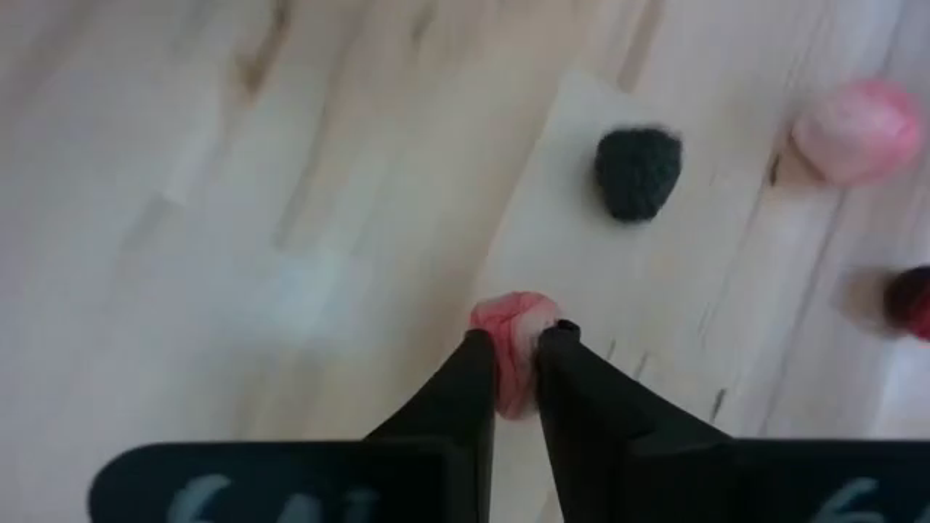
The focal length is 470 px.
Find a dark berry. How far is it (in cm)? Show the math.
Location: (638, 172)
Endpoints: (637, 125), (637, 223)
Span in pixels = 223 - 125 = 98 px
Actual span ≈ 2.7 cm
Depth = focal length × actual span / span in pixels = 470 × 2.7 / 98 = 12.9 cm
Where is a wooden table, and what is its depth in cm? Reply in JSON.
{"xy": [218, 173], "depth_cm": 13.2}
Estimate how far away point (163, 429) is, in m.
0.12
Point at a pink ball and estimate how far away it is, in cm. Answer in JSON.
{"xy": [858, 130], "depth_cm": 13.6}
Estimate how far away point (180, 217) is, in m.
0.13
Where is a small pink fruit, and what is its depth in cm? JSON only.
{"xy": [512, 323], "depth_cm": 10.8}
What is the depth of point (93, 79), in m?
0.13
